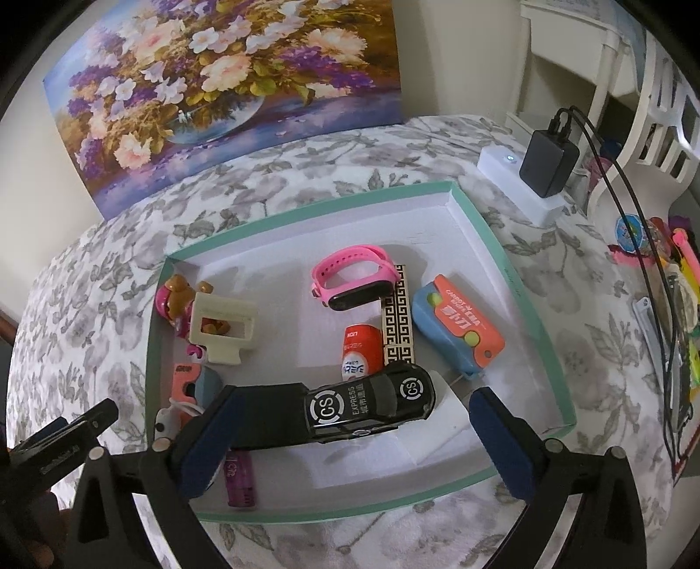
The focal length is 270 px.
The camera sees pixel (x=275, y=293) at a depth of 21.7 centimeters.
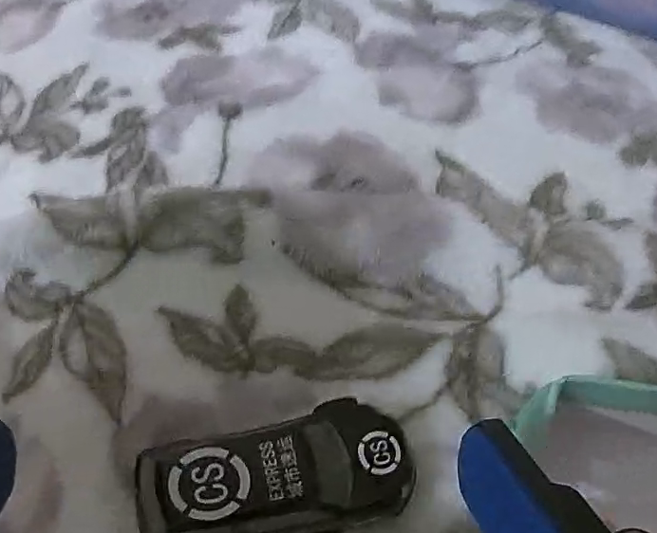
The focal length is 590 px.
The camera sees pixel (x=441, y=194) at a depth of 20.7 centimeters.
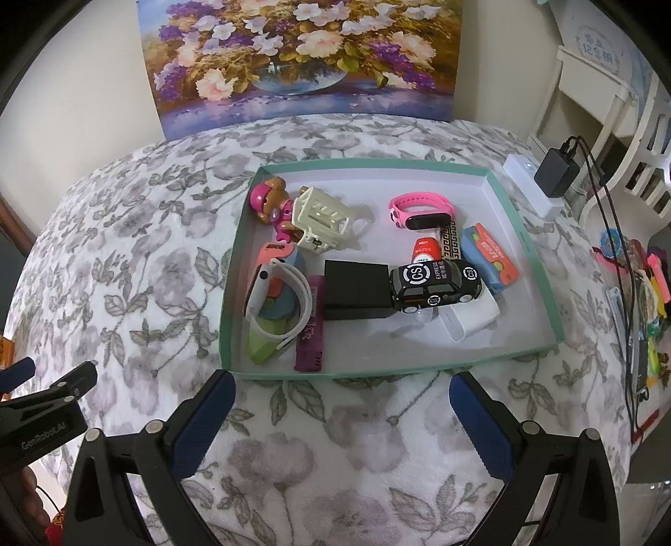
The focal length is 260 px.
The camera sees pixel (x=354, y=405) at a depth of 18.3 centimeters.
